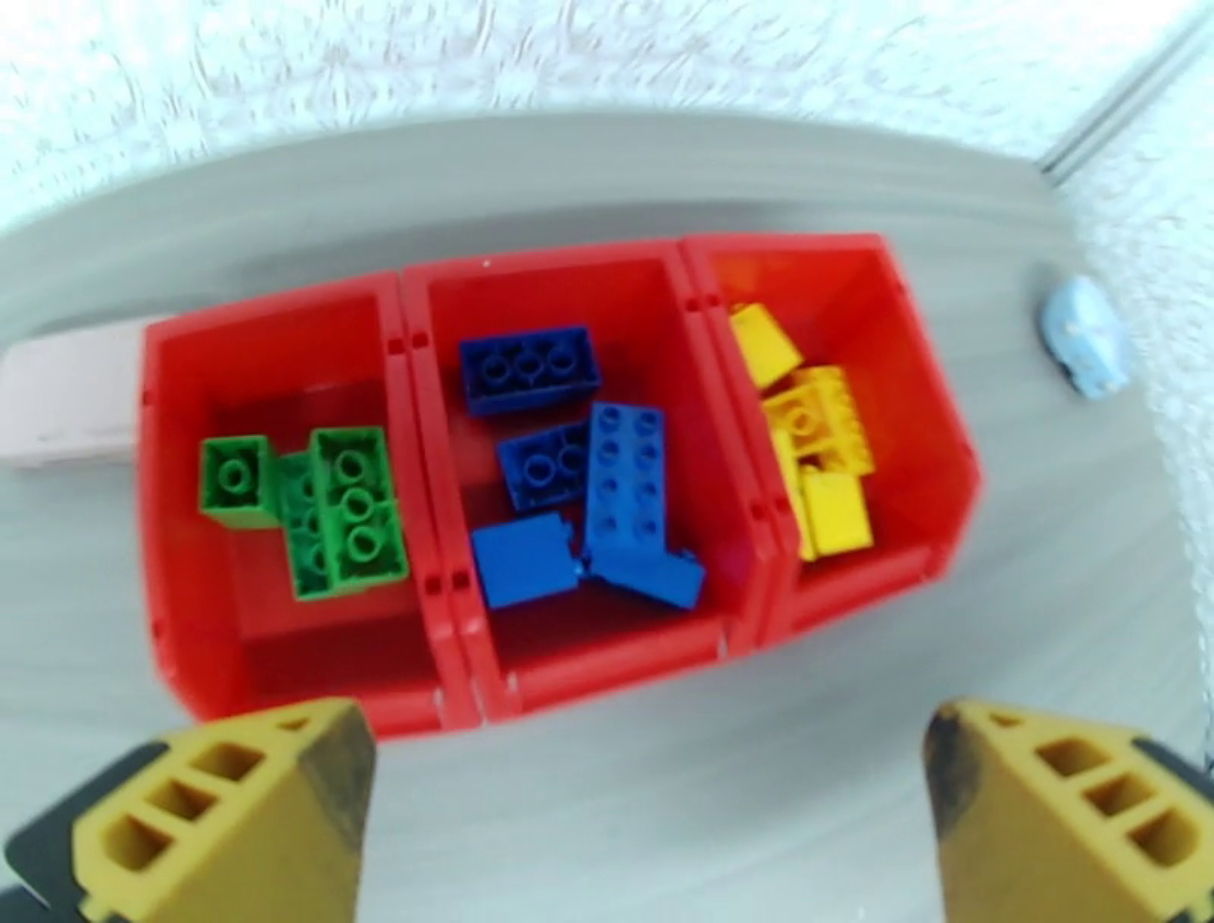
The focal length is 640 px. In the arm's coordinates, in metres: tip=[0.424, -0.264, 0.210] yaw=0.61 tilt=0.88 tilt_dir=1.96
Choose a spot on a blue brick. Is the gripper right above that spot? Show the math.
Blue brick: pixel (545, 366)
Spot straight below the gripper: (534, 706)
Offset right in the picture: about -0.001 m
Offset up in the picture: about 0.153 m
Picture right, in the arm's axes = (cos(yaw), sin(yaw)) = (cos(0.61), sin(0.61)) = (0.820, 0.573)
Picture up, in the arm's axes = (-sin(yaw), cos(yaw)) = (-0.573, 0.820)
Move = offset right * picture right + offset up * picture up = -0.001 * (0.820, 0.573) + 0.153 * (-0.573, 0.820) = (-0.088, 0.125) m
Target = tip + move = (0.424, -0.264) + (-0.088, 0.125) = (0.336, -0.139) m
Distance to move = sqrt((-0.088)^2 + 0.125^2) = 0.153 m
Lined up (within 0.02 m)? 0.153 >= 0.02, so no
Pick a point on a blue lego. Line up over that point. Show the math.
Blue lego: pixel (524, 559)
Spot straight below the gripper: (534, 706)
Offset right in the picture: about -0.006 m
Offset up in the picture: about 0.060 m
Picture right, in the arm's axes = (cos(yaw), sin(yaw)) = (cos(0.61), sin(0.61)) = (0.820, 0.573)
Picture up, in the arm's axes = (-sin(yaw), cos(yaw)) = (-0.573, 0.820)
Move = offset right * picture right + offset up * picture up = -0.006 * (0.820, 0.573) + 0.060 * (-0.573, 0.820) = (-0.039, 0.046) m
Target = tip + move = (0.424, -0.264) + (-0.039, 0.046) = (0.385, -0.218) m
Distance to move = sqrt((-0.039)^2 + 0.046^2) = 0.060 m
Already lined up (within 0.02 m)? 0.060 >= 0.02, so no
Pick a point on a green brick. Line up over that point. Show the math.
Green brick: pixel (237, 495)
Spot straight below the gripper: (534, 706)
Offset right in the picture: about -0.133 m
Offset up in the picture: about 0.073 m
Picture right, in the arm's axes = (cos(yaw), sin(yaw)) = (cos(0.61), sin(0.61)) = (0.820, 0.573)
Picture up, in the arm's axes = (-sin(yaw), cos(yaw)) = (-0.573, 0.820)
Move = offset right * picture right + offset up * picture up = -0.133 * (0.820, 0.573) + 0.073 * (-0.573, 0.820) = (-0.151, -0.016) m
Target = tip + move = (0.424, -0.264) + (-0.151, -0.016) = (0.273, -0.280) m
Distance to move = sqrt((-0.151)^2 + (-0.016)^2) = 0.152 m
Already lined up (within 0.02 m)? 0.152 >= 0.02, so no
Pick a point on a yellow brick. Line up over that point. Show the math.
Yellow brick: pixel (768, 354)
Spot straight below the gripper: (534, 706)
Offset right in the picture: about 0.108 m
Offset up in the picture: about 0.167 m
Picture right, in the arm's axes = (cos(yaw), sin(yaw)) = (cos(0.61), sin(0.61)) = (0.820, 0.573)
Picture up, in the arm's axes = (-sin(yaw), cos(yaw)) = (-0.573, 0.820)
Move = offset right * picture right + offset up * picture up = 0.108 * (0.820, 0.573) + 0.167 * (-0.573, 0.820) = (-0.007, 0.199) m
Target = tip + move = (0.424, -0.264) + (-0.007, 0.199) = (0.417, -0.065) m
Distance to move = sqrt((-0.007)^2 + 0.199^2) = 0.199 m
Already lined up (within 0.02 m)? 0.199 >= 0.02, so no
